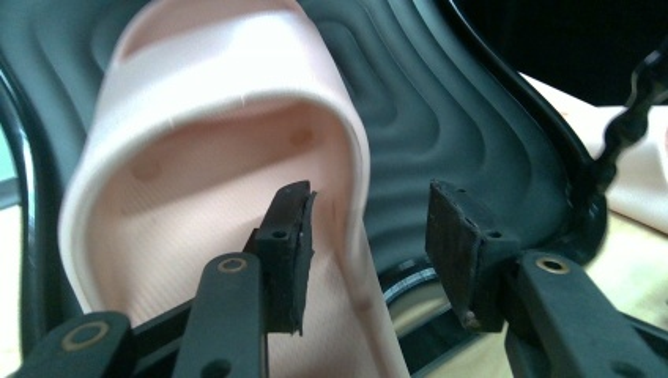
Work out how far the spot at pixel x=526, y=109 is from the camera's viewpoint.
about 20.4cm
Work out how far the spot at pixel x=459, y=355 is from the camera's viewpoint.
about 23.1cm
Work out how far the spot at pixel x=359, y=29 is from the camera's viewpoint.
about 22.9cm
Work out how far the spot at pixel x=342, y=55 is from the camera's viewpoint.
about 22.2cm
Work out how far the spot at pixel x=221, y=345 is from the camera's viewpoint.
about 5.1cm
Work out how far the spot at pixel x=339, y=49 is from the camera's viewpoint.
about 22.4cm
